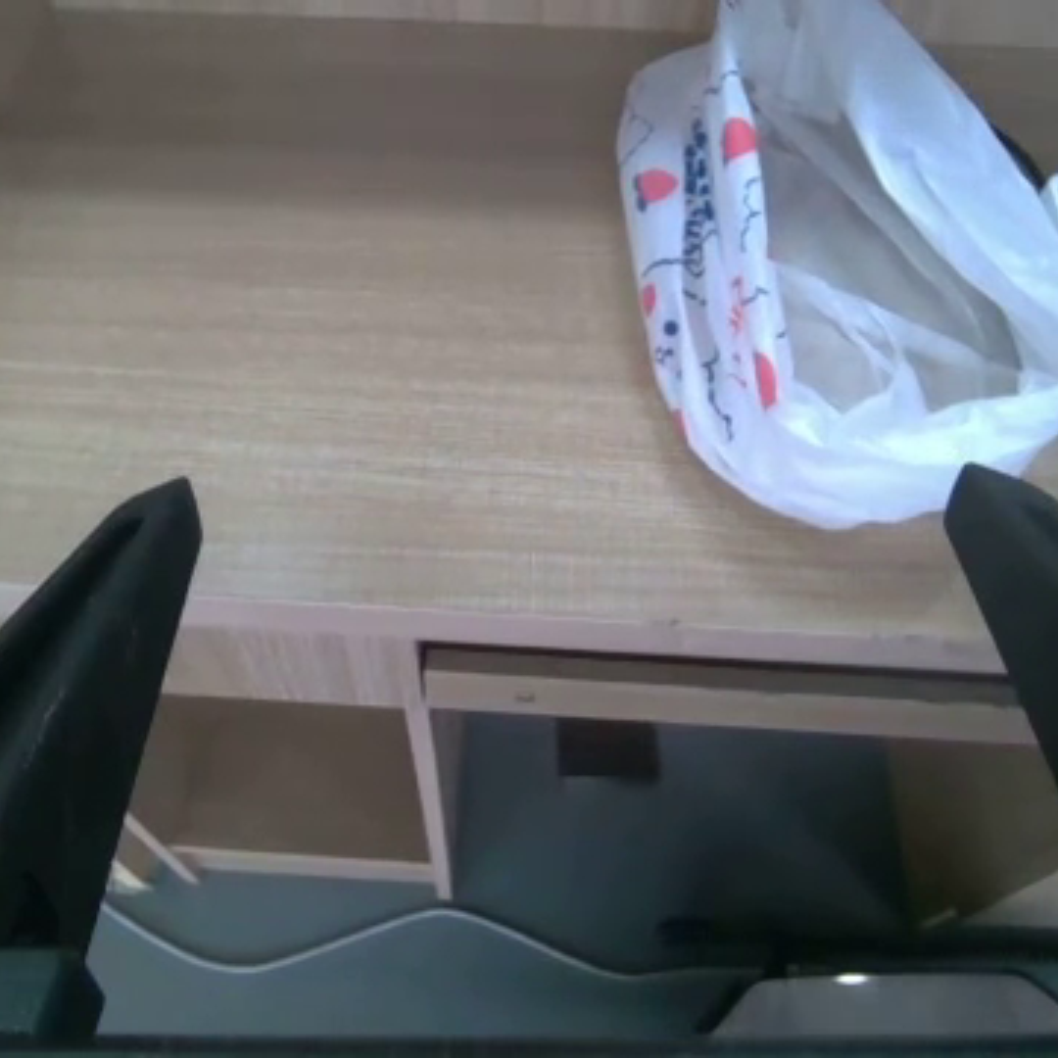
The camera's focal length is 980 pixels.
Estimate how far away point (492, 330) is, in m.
0.49
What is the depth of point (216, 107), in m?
0.59
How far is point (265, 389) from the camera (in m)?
0.47
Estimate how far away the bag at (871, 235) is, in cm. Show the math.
Physical size ≈ 20.1 cm
Edge pixels: (651, 357), (1011, 159)
Size in the image = sqrt((1011 - 651)^2 + (357 - 159)^2) = 411 px
Distance = focal length * physical size / size in the image = 980 * 20.1 / 411 = 47.9 cm
